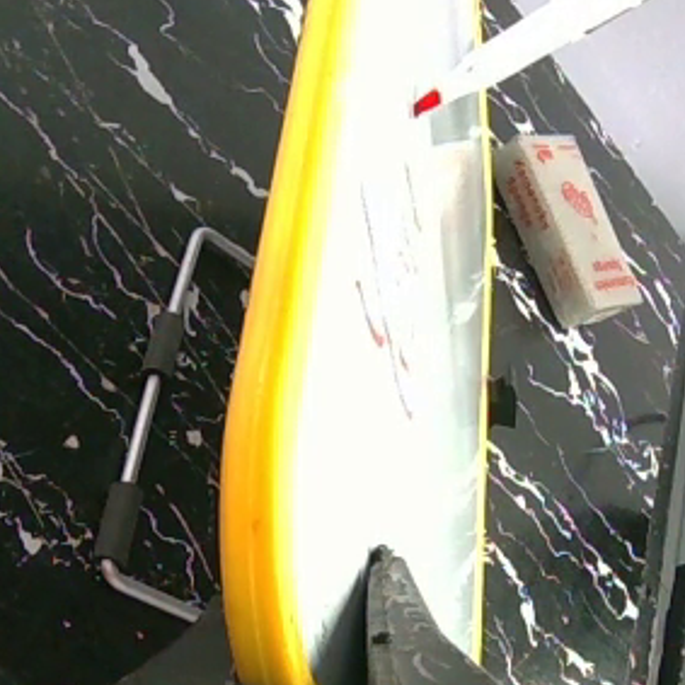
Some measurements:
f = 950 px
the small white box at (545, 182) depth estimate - 54.7 cm
